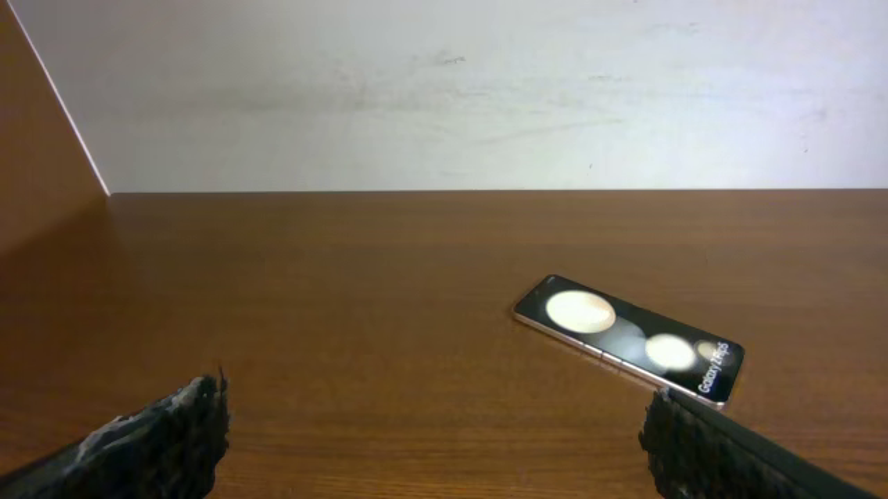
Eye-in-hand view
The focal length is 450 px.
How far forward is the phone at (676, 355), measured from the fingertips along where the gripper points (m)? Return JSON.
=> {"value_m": 0.198}
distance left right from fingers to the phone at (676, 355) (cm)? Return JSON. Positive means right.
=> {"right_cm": 17.5}
